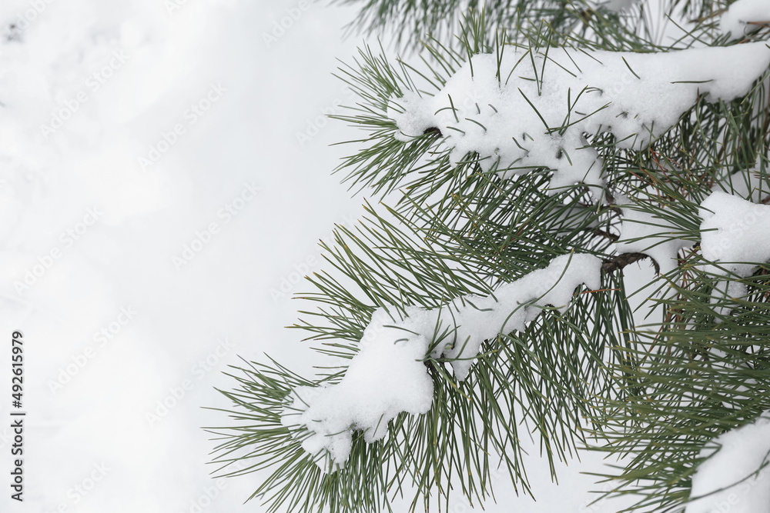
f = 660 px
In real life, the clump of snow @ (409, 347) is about 25 cm long.
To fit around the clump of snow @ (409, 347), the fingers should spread 7 cm.
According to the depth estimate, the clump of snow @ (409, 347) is 47 cm from the camera.
